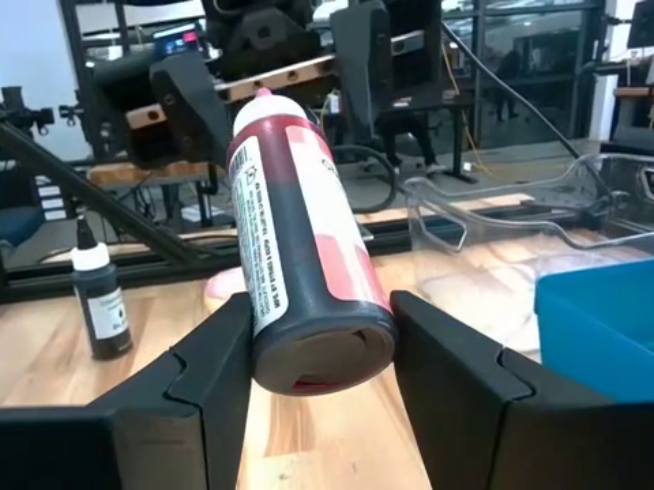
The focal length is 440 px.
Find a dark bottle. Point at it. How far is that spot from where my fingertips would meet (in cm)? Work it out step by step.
Where the fingertips would meet: pixel (333, 317), depth ~ 10.9 cm
Dark bottle: pixel (96, 286), depth ~ 34.6 cm
Forward = object depth - fingertip depth = 34.6 - 10.9 = 23.7 cm
Right of the fingertips ~ -16.3 cm
Down from the fingertips ~ 1.7 cm
Distance = sqrt(forward**2 + right**2 + down**2) = sqrt(23.7**2 + (-16.3)**2 + 1.7**2) = 28.8 cm
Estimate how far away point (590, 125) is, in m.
4.296
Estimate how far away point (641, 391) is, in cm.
21.8
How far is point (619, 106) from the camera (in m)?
3.132
